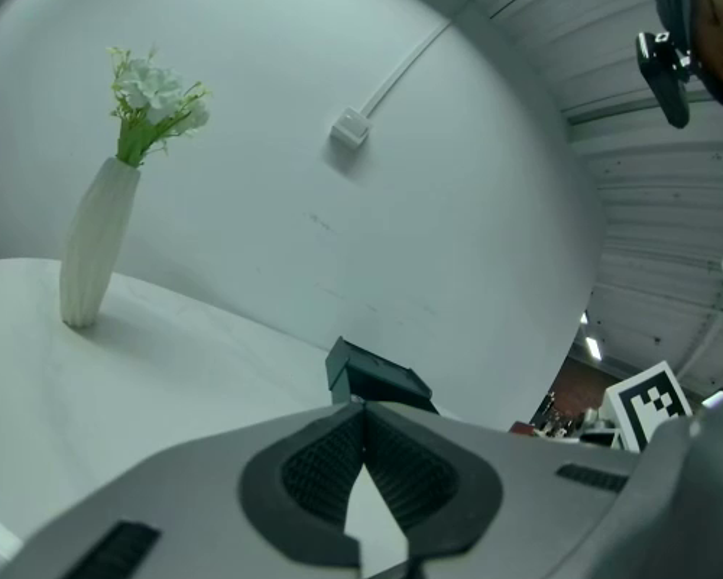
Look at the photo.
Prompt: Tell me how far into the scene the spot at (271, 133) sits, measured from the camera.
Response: About 479 mm.

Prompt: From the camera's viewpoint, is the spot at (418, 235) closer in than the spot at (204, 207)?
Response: nope

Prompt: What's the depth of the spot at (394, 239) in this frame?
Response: Depth: 642 mm.

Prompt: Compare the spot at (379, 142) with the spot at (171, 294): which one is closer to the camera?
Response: The spot at (171, 294) is nearer the lens.

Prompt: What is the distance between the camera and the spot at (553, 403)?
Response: The camera is 2505 mm from the spot at (553, 403).

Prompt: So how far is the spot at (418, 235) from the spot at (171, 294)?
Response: Somewhere around 683 mm.

